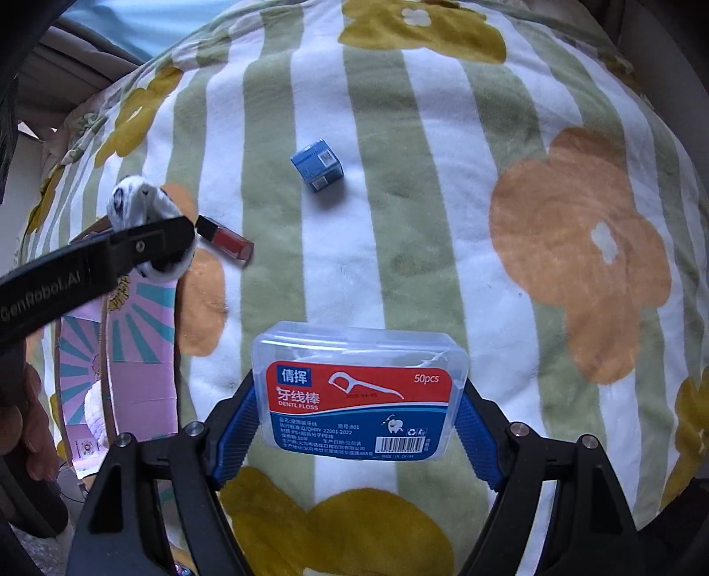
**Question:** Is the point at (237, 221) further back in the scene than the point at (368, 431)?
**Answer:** Yep

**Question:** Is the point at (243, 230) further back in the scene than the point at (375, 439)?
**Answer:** Yep

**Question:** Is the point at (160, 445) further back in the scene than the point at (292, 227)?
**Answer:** Nope

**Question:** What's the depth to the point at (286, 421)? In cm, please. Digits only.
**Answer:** 9.4

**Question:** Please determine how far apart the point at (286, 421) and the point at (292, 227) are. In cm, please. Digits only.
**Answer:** 18.6

